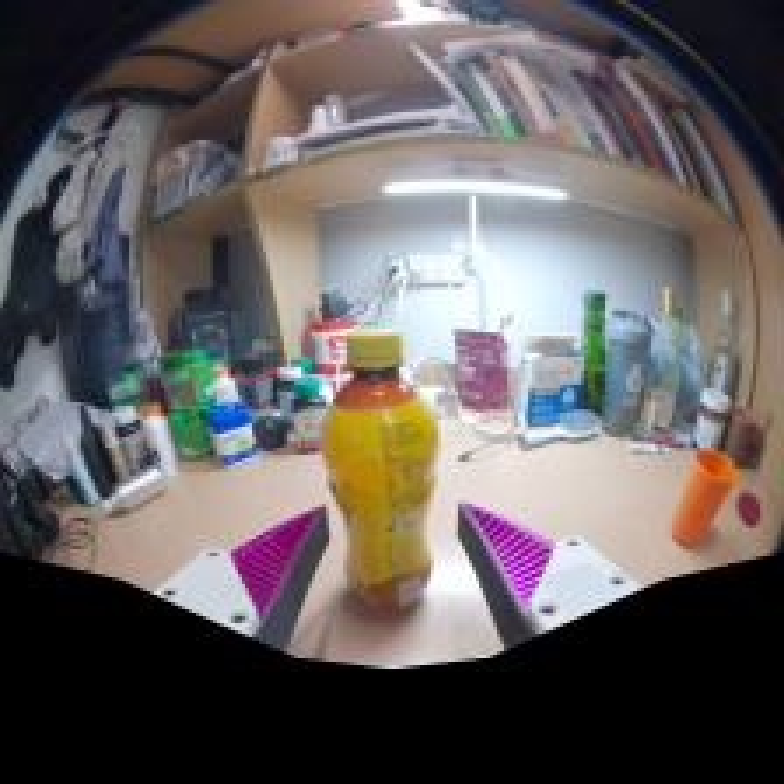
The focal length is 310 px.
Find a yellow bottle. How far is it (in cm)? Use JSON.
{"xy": [379, 446], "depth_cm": 14.6}
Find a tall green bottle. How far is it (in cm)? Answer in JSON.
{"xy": [593, 302], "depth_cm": 47.3}
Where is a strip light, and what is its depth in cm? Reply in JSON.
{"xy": [411, 187], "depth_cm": 42.4}
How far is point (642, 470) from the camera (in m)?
0.333
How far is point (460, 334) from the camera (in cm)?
57.4
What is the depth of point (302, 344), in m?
0.634
